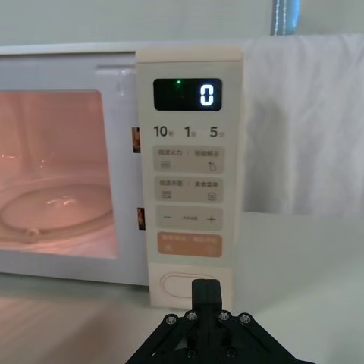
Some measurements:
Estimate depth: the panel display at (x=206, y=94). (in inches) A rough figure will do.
About 9 in from the camera.
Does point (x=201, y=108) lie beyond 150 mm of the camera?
Yes
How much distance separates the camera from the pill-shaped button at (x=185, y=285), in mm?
I'd estimate 290 mm.
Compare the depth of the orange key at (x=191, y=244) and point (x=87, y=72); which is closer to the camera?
Point (x=87, y=72), I think.
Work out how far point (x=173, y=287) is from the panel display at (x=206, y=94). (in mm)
Estimated: 185 mm.
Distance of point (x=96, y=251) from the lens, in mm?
Its depth is about 340 mm.
